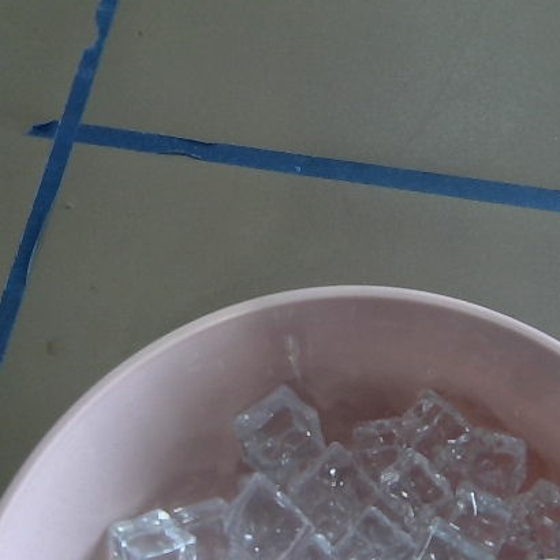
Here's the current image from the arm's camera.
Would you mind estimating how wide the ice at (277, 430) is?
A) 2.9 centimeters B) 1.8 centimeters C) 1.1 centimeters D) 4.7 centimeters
A
